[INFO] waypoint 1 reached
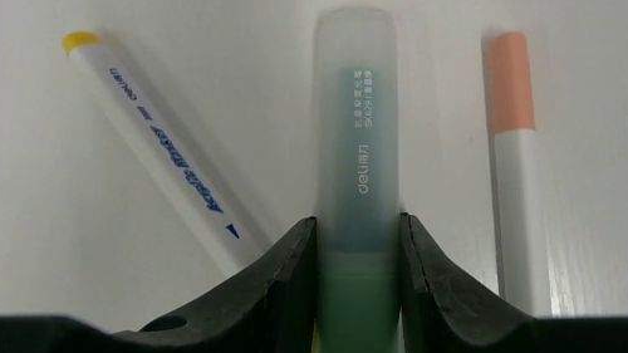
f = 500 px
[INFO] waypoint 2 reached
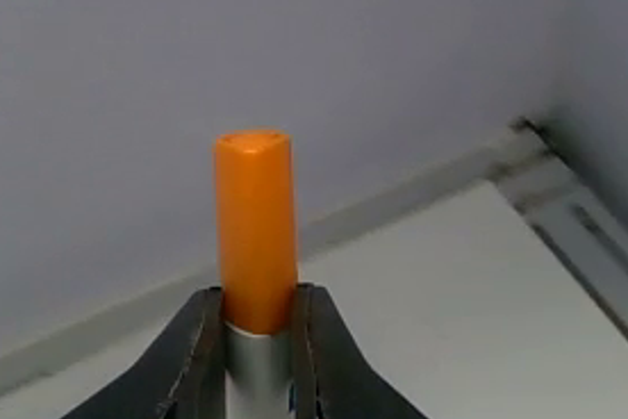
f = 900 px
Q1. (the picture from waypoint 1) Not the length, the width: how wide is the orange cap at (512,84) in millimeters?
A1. 12

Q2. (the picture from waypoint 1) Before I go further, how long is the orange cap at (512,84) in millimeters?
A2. 29

